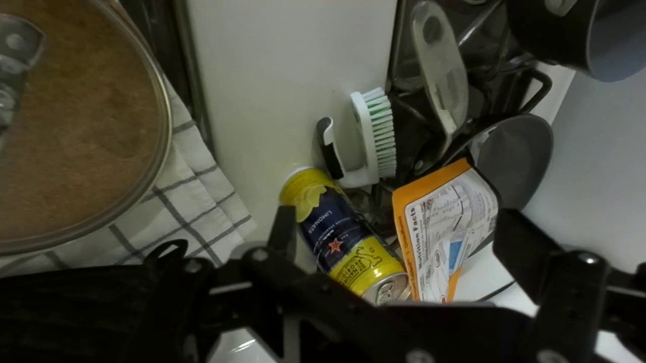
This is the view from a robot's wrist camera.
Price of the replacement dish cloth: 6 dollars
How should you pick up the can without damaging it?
I should grip it gently around its middle so the thin metal doesn't dent.
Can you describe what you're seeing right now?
I'm looking down at a white surface with a scrub brush, a yellow and blue can, an orange and white packet, some dark cookware, and a large round lid or pan on a checked cloth.
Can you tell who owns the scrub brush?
No, I can't tell who owns it just by looking.
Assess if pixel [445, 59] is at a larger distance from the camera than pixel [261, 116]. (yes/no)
no
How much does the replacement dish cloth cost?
The replacement dish cloth costs 6 dollars.
